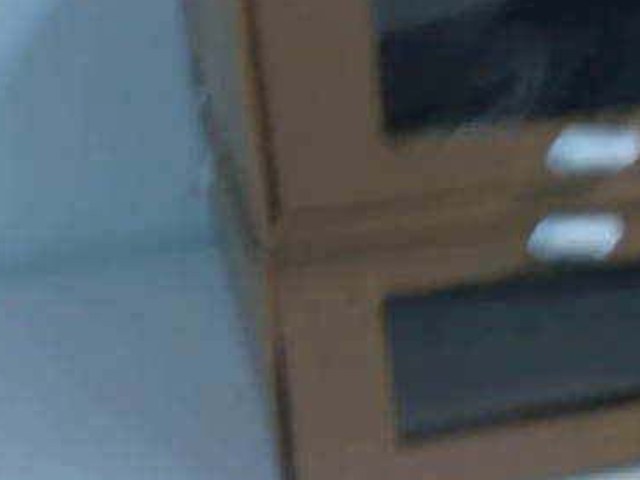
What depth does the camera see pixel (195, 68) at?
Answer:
Roughly 0.62 m.
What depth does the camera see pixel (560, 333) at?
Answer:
Roughly 0.46 m.
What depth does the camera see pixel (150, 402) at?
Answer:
Roughly 0.56 m.
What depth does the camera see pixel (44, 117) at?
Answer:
Roughly 0.68 m.
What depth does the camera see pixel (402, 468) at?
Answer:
Roughly 0.46 m.
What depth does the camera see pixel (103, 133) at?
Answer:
Roughly 0.70 m.
